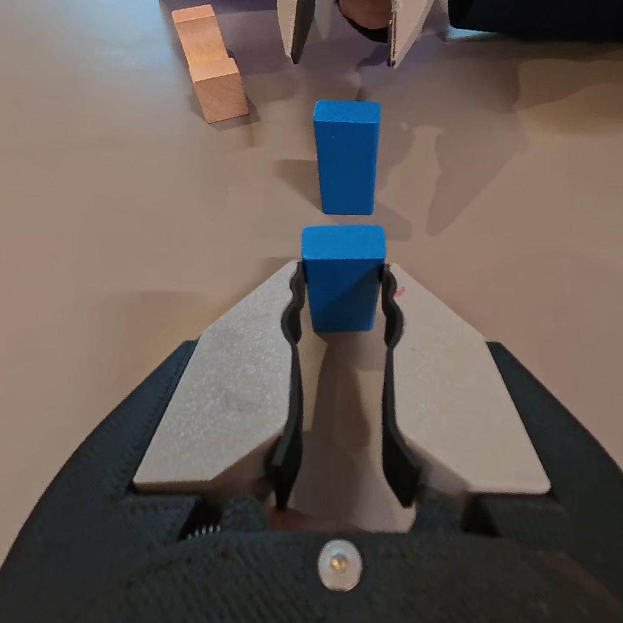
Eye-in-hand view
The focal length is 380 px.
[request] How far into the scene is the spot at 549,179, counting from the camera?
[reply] The depth is 216 mm.
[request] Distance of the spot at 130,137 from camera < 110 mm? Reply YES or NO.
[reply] NO
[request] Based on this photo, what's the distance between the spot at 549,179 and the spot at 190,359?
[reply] Close to 232 mm.
